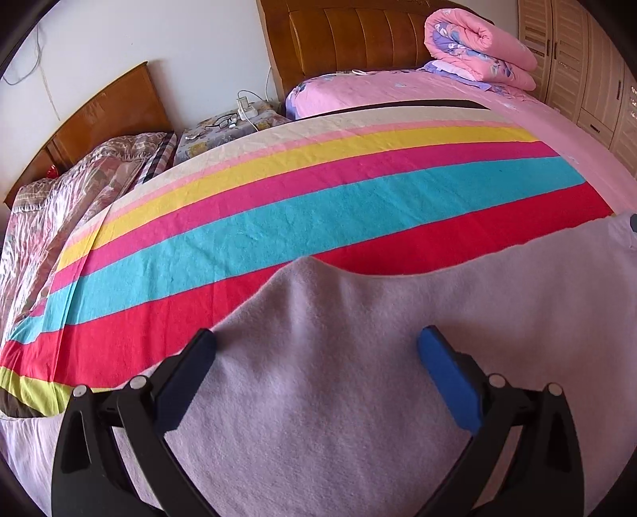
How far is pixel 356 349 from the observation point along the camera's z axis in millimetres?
107

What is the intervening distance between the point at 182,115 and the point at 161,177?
3.815 ft

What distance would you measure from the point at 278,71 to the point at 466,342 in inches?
50.72

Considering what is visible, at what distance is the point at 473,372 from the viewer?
6.9 centimetres

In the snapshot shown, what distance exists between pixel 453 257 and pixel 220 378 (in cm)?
15.0

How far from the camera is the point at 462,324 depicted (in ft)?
0.360

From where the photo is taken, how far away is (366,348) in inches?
4.23

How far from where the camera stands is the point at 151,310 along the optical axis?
5.49 inches

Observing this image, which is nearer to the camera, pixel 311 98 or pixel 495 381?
pixel 495 381

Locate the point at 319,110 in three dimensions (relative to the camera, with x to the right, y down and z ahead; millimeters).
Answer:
(8, -524, 733)

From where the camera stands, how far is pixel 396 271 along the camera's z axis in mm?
139

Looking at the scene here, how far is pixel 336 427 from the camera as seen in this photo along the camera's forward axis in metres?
0.088

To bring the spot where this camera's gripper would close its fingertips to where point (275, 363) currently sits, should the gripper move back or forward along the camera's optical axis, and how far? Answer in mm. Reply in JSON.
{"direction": "back", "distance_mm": 26}

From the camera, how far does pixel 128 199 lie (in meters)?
0.213

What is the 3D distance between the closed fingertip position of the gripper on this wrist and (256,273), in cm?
5.0

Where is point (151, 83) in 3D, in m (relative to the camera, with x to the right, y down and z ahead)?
(-0.825, -0.890, 0.758)

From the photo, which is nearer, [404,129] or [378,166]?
[378,166]

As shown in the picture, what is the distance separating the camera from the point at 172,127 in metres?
0.999

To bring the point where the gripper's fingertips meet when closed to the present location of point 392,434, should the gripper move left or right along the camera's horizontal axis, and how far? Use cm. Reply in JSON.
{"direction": "right", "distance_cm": 3.3}

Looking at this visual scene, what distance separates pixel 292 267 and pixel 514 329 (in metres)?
0.132

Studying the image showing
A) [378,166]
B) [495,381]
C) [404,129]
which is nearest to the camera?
[495,381]

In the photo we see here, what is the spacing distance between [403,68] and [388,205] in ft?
4.571

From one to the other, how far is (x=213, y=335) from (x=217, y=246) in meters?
0.076

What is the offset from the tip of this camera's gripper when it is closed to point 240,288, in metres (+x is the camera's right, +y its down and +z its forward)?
(-0.046, -0.018, 0.013)

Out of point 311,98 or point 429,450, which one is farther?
point 311,98

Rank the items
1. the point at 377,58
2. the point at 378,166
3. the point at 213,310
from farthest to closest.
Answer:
the point at 377,58
the point at 378,166
the point at 213,310

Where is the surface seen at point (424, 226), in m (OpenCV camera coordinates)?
(0.073, -0.024, 0.155)
